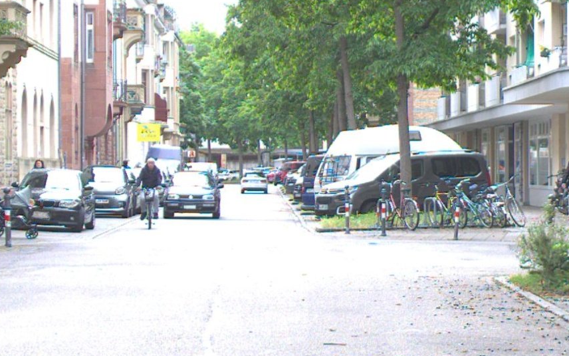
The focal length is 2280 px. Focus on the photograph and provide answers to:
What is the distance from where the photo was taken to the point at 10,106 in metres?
58.4

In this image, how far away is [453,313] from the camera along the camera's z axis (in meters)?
21.8

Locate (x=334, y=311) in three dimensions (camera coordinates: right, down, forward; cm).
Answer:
(49, 128, 2195)

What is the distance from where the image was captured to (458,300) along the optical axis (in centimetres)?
2410

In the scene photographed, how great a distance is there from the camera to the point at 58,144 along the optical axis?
7285cm

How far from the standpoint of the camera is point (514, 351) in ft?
58.1

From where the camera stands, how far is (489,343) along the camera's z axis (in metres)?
18.5

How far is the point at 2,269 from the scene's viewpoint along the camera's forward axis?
3238cm

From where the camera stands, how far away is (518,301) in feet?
78.7

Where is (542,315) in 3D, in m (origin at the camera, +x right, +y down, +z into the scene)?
(2.47, 1.30, 21.75)

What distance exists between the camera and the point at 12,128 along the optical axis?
58.5 m

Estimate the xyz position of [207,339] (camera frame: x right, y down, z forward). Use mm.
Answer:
(-646, 1346, 19099)
